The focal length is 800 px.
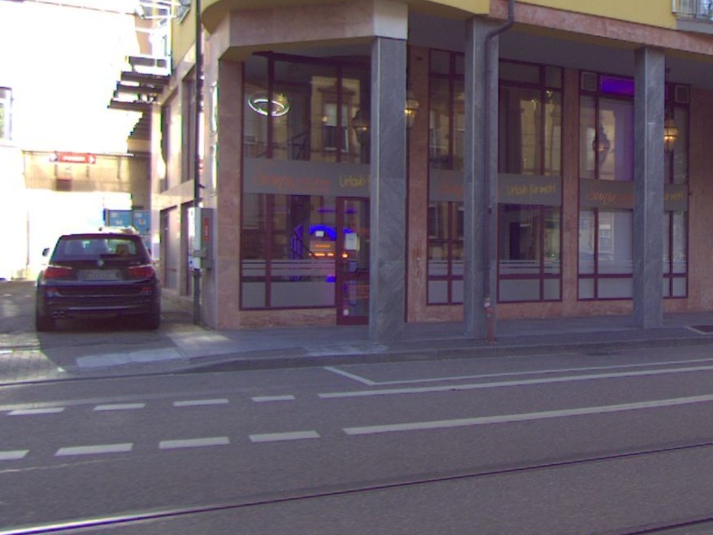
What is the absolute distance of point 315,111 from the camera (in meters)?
22.1

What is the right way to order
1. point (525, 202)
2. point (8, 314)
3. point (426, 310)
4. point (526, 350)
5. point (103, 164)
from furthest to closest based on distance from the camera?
point (103, 164), point (525, 202), point (8, 314), point (426, 310), point (526, 350)

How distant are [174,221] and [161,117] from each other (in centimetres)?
443

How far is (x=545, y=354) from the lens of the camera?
444 inches

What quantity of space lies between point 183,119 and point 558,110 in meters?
8.11

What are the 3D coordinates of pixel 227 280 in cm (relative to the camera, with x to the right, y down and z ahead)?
(-214, 20, 1424)

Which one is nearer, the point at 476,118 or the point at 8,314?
the point at 476,118

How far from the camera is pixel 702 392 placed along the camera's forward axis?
7807 millimetres

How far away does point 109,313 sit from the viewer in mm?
13820

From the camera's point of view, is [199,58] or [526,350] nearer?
[526,350]

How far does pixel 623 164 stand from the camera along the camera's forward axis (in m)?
17.1

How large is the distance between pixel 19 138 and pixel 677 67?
22.8 m

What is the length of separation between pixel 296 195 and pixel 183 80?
371 cm

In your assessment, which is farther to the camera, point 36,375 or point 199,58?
point 199,58

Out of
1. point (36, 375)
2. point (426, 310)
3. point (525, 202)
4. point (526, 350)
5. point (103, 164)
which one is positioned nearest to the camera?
point (36, 375)

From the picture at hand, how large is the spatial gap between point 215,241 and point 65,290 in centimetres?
237

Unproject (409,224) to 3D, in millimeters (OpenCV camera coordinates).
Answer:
(1041, -788, 15341)

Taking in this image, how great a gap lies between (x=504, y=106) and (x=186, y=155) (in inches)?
290

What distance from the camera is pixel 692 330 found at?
44.4ft

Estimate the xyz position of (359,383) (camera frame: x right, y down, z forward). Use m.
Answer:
(0.06, 1.26, 9.28)

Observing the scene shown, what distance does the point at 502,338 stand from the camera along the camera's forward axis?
40.9ft

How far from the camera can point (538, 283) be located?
643 inches

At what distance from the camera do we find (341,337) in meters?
12.4
